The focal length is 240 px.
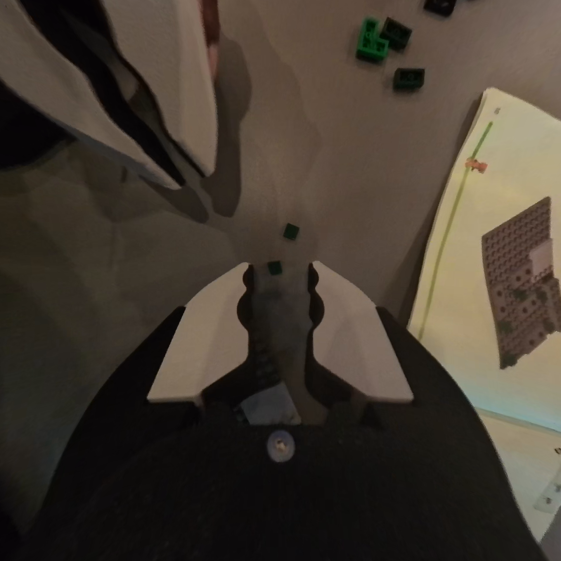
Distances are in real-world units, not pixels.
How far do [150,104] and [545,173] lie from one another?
0.243 m

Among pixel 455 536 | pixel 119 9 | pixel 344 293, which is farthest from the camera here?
pixel 344 293

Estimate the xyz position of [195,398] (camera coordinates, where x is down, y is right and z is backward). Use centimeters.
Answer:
(3.1, -2.3, -6.2)

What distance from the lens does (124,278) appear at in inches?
5.78

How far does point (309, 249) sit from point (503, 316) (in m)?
0.127

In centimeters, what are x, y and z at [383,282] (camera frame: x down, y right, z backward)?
(0.1, 6.7, -15.4)

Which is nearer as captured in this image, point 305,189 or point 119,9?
point 119,9

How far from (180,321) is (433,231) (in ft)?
0.498

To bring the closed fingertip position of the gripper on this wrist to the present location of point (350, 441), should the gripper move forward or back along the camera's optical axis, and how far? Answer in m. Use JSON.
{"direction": "back", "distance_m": 0.094}

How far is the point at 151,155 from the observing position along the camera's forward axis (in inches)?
3.55

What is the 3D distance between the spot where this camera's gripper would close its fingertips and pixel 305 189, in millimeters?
50

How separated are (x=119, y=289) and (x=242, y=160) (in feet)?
0.362

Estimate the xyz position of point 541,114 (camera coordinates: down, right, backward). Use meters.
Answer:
(-0.100, 0.157, -0.142)

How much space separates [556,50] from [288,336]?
0.234 meters

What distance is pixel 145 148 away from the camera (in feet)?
0.290

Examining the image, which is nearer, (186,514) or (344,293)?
(186,514)

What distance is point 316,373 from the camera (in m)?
0.071

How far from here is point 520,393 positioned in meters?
0.147

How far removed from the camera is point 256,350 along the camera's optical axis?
156mm

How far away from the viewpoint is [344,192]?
14.6 centimetres

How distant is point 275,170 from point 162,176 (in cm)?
6.8

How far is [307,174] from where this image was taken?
143mm

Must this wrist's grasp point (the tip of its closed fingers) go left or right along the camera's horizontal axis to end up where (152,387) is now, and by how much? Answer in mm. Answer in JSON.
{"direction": "left", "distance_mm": 35}

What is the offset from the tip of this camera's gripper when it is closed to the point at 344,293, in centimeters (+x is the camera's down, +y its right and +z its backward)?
(1.4, 2.7, 4.3)

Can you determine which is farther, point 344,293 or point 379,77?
point 379,77

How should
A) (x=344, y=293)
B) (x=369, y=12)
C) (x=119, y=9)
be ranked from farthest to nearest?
(x=369, y=12) > (x=344, y=293) > (x=119, y=9)

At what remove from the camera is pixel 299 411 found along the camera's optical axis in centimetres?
16.4
